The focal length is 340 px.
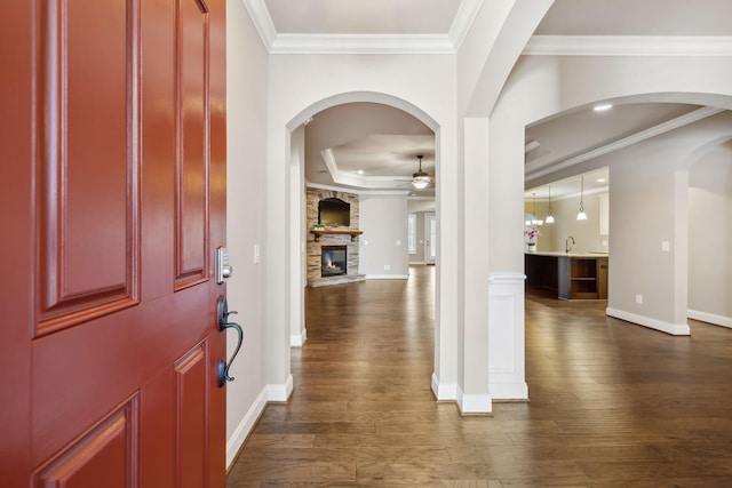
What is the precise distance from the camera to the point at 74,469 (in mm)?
501

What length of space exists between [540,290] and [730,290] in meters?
3.20

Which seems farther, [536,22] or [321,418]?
[321,418]

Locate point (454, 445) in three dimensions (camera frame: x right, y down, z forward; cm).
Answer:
(53, 119, 200)

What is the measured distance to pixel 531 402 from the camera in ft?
8.25

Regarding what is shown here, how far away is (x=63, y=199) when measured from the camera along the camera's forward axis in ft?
1.62

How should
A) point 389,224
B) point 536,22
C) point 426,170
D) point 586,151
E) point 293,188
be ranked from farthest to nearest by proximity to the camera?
point 389,224
point 426,170
point 586,151
point 293,188
point 536,22

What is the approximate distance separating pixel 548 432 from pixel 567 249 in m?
9.22

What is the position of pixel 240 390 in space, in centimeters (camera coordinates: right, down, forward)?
(-74, 87, 200)

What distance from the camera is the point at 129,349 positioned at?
64 cm

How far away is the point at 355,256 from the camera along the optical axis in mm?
9609

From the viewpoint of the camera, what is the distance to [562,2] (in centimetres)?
215

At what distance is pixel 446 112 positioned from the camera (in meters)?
2.52

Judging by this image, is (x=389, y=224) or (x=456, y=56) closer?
(x=456, y=56)

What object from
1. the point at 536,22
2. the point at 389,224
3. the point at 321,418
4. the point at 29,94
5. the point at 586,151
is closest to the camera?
the point at 29,94

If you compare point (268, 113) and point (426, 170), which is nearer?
point (268, 113)

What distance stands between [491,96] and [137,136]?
2120mm

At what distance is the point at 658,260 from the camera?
4531 millimetres

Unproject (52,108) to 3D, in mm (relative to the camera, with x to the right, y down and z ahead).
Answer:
(-437, -190, 469)

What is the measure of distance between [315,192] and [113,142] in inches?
312

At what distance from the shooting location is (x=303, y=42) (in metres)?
2.49

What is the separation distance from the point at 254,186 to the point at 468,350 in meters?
1.84

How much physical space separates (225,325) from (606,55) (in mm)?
3222
